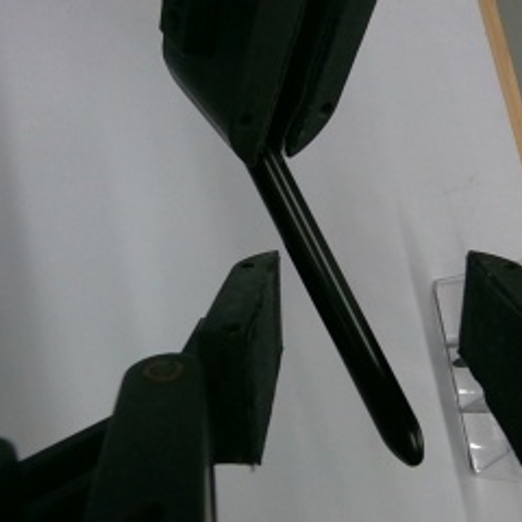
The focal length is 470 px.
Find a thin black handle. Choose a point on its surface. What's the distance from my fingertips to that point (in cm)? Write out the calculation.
Where the fingertips would meet: at (368, 288), depth ≈ 11.2 cm
Thin black handle: at (303, 235), depth ≈ 9.0 cm
Ahead = object depth - fingertip depth = 9.0 - 11.2 = -2.2 cm
Right of the fingertips ≈ -1.4 cm
Down from the fingertips ≈ -1.1 cm
Total distance = sqrt(ahead^2 + right^2 + down^2) = sqrt((-2.2)^2 + (-1.4)^2 + (-1.1)^2) = 2.8 cm
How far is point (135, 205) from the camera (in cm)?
19.1
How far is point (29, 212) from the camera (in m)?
0.165
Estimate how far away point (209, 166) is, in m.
0.218
